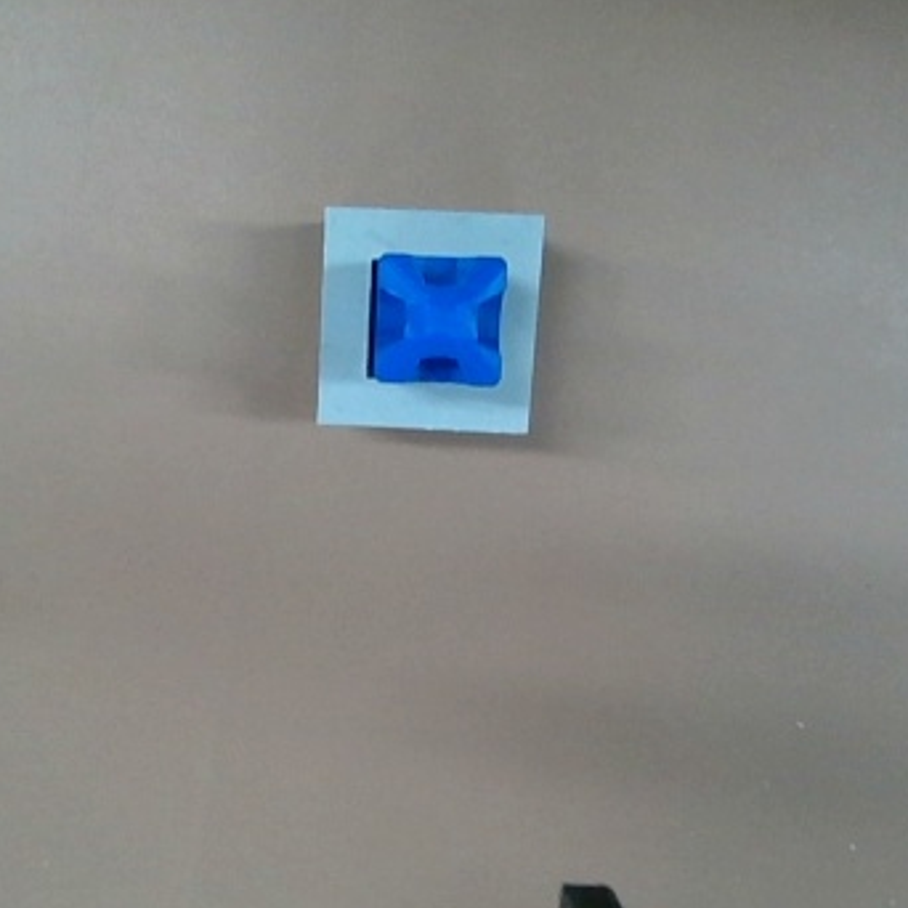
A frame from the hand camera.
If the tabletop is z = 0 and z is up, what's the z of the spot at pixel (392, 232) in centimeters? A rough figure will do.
8

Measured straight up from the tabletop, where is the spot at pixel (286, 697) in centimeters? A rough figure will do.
0

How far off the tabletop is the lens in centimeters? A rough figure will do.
52

